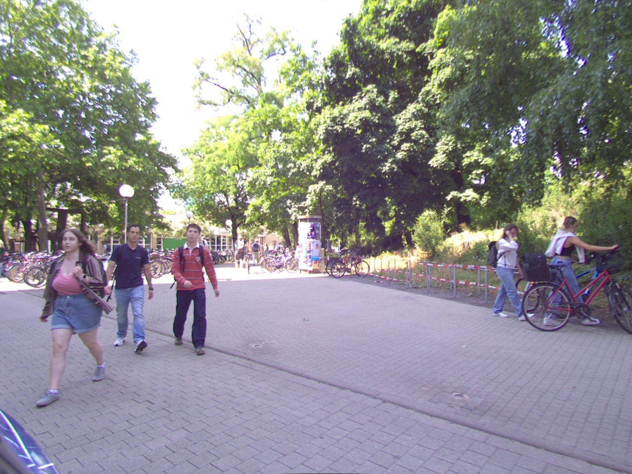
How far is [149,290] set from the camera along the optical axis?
598cm

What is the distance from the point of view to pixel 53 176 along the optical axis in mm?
28297

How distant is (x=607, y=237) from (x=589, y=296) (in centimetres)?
460

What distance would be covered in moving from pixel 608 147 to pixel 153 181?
22.9 m

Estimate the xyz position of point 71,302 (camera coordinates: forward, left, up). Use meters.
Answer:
(10.30, 6.27, -1.63)

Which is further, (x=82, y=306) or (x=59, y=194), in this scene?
(x=59, y=194)

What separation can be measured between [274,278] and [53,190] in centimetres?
2370

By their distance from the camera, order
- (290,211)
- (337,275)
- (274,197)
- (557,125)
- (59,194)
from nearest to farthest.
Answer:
(557,125), (337,275), (290,211), (274,197), (59,194)

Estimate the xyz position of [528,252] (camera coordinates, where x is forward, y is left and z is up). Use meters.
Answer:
(6.22, -3.41, -0.24)

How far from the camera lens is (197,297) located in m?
10.9

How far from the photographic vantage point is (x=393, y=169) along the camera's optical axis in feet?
54.4

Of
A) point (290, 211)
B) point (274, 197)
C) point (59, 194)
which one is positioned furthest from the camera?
point (59, 194)

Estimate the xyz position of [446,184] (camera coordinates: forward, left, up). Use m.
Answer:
(19.35, -6.47, 2.55)

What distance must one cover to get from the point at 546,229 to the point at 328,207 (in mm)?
14513

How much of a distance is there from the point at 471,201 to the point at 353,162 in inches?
207

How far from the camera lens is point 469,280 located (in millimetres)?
11470

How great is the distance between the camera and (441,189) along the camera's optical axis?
1961cm

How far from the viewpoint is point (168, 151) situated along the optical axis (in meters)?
25.2

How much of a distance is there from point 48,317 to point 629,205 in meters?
12.1

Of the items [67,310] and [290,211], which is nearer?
[67,310]

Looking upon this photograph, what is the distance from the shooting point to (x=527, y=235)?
36.1ft

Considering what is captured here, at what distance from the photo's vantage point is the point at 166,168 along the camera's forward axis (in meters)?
25.8

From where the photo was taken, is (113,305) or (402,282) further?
(402,282)
